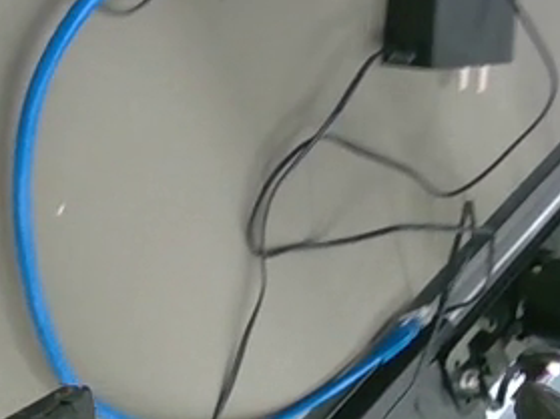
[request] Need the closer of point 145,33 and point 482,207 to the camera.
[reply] Point 145,33
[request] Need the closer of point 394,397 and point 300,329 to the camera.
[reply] Point 300,329
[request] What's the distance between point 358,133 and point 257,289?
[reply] Approximately 96 millimeters
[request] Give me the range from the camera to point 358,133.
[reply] Approximately 408 millimeters
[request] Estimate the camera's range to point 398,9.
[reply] Approximately 393 millimeters
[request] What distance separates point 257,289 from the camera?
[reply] Approximately 386 millimeters
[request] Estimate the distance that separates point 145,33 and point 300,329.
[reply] Approximately 177 millimeters
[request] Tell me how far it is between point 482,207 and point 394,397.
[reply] Approximately 135 millimeters
